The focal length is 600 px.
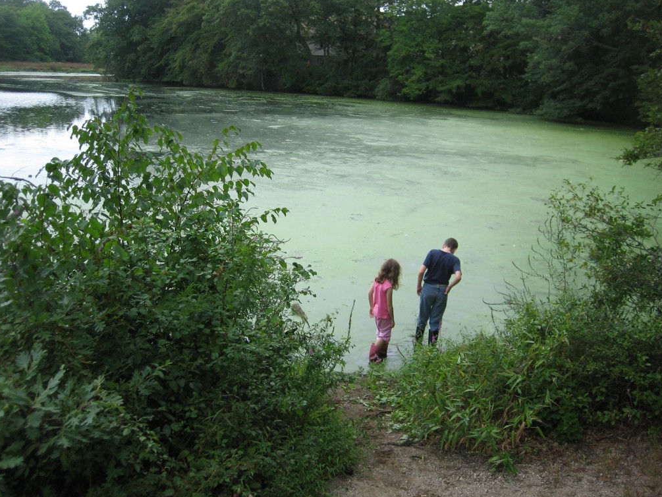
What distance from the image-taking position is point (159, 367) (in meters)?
2.35

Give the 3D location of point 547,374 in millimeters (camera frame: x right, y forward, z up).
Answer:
(1193, 3329, -694)

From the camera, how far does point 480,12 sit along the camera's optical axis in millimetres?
28840

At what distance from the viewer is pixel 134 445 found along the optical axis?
2233 mm

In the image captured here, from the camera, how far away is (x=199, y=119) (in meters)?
17.3

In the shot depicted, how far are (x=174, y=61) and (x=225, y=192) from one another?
38887 mm

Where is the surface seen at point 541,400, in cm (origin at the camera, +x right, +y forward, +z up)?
(117, 335, -84)

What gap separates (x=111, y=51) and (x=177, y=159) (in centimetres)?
4414

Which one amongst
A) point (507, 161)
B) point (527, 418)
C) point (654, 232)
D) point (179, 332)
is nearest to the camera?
point (179, 332)

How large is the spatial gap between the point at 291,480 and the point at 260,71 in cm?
3476

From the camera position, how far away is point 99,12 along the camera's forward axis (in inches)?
1676

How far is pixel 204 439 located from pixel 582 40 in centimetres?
2220

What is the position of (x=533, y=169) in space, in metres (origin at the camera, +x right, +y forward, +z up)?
(4.04, 12.05, 1.58)

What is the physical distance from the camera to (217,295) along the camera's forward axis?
285 centimetres

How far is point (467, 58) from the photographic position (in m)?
30.1

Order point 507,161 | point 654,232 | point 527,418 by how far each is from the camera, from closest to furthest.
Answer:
1. point 527,418
2. point 654,232
3. point 507,161

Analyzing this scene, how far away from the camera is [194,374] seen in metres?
2.74

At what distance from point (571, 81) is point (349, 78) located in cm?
1396

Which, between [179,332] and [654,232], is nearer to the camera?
[179,332]

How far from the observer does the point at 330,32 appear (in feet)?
111

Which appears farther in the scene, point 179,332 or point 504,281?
point 504,281

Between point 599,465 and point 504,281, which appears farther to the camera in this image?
point 504,281

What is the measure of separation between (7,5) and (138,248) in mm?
76234
